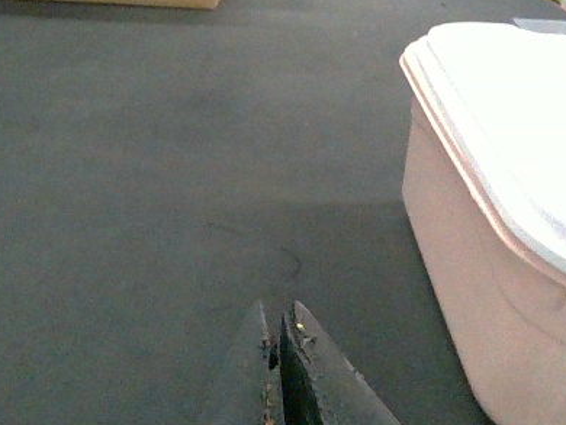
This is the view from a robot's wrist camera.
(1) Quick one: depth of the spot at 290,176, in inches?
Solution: 23.4 in.
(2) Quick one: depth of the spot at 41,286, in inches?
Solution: 16.7 in.
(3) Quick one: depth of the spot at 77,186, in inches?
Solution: 21.6 in.
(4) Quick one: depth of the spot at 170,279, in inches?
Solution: 17.5 in.
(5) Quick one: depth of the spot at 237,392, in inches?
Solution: 3.0 in.
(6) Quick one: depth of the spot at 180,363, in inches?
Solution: 14.8 in.
